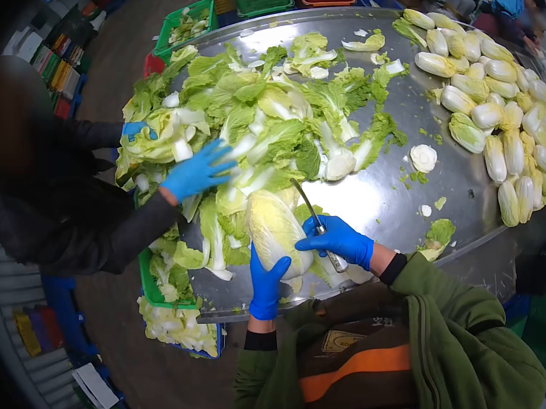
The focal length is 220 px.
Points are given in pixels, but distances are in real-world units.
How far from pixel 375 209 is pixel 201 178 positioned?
488 mm

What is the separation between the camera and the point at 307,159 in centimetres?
58.8

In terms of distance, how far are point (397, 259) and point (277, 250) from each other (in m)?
0.207

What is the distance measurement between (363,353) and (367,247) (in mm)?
184

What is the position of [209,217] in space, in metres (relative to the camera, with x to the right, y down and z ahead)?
(-0.195, 0.041, 0.648)

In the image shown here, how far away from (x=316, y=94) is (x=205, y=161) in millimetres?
392

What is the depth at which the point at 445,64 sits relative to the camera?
1.673ft

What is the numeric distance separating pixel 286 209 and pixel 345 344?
250 mm

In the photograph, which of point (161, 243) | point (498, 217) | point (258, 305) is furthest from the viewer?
point (161, 243)

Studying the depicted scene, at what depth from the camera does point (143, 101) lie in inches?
37.88

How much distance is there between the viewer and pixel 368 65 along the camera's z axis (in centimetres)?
66.0

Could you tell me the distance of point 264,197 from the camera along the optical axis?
0.384 meters

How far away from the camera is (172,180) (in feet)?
1.653

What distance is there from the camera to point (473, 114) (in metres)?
0.477

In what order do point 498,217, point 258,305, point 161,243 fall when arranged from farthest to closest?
1. point 161,243
2. point 498,217
3. point 258,305

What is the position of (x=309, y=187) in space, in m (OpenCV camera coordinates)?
(0.105, -0.047, 0.620)

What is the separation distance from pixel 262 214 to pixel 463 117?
0.762 m

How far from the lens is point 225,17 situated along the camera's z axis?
1444 millimetres

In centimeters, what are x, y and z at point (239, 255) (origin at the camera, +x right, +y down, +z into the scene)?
(-10.0, 15.0, 62.3)

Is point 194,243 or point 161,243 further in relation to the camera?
point 161,243

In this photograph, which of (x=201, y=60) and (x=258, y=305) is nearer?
(x=258, y=305)

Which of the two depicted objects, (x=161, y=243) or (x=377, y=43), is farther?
(x=161, y=243)

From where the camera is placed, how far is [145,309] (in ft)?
3.616
